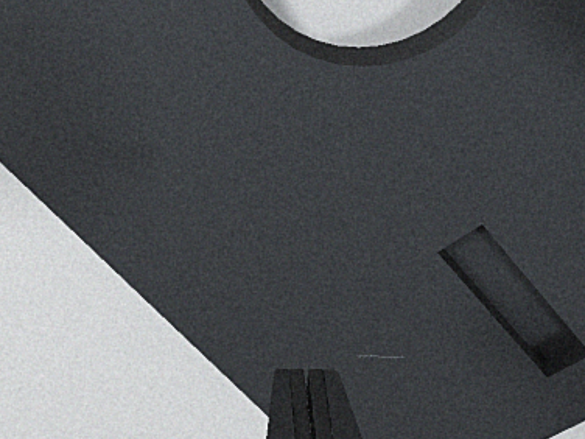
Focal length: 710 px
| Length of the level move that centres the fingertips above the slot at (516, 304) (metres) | 0.053 |
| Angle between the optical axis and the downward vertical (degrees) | 29 |
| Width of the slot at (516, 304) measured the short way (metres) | 0.011 |
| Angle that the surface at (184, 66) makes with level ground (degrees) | 0 |
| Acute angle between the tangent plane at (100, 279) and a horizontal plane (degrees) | 0 |
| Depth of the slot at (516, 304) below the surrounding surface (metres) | 0.008 |
